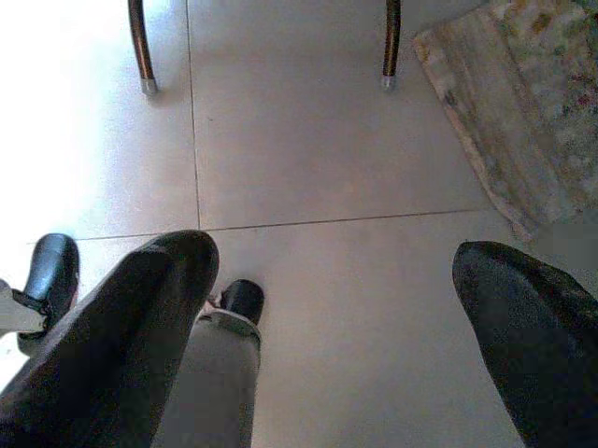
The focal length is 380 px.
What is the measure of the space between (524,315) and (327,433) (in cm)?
61.1

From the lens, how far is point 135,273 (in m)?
0.069

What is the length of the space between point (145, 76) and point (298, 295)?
0.433 metres

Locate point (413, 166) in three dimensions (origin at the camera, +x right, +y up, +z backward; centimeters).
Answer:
(19.7, 9.2, -65.3)

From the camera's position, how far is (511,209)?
26.10 inches

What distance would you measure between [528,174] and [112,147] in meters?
0.710

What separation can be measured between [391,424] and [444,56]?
0.633 m

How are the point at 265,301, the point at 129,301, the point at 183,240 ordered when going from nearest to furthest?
the point at 129,301 → the point at 183,240 → the point at 265,301

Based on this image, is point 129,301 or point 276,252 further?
point 276,252

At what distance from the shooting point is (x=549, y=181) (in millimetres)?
662

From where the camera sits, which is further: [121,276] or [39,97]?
[39,97]

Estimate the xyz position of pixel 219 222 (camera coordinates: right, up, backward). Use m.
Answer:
(-0.130, -0.004, -0.613)

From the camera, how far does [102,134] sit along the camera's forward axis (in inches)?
24.51

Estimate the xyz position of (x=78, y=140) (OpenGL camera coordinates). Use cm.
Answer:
(-36.3, 13.1, -62.0)

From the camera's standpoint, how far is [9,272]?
59.4 cm

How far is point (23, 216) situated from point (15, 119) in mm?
163

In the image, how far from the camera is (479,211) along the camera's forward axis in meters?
0.654

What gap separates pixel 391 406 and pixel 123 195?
54.7 centimetres

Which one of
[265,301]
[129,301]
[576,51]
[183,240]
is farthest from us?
[576,51]

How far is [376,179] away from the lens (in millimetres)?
644

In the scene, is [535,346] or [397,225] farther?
[397,225]

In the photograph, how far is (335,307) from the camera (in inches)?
24.14

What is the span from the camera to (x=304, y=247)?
0.619 m
